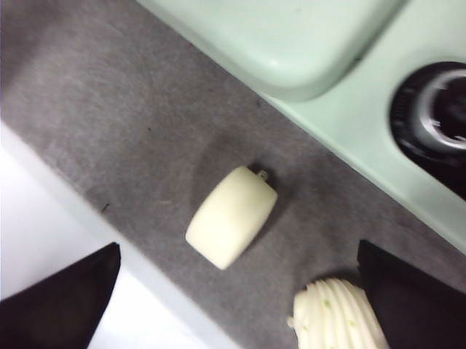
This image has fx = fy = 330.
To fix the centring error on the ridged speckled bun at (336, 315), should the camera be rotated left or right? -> right
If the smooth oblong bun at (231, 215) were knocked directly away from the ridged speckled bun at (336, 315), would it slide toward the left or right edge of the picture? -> left
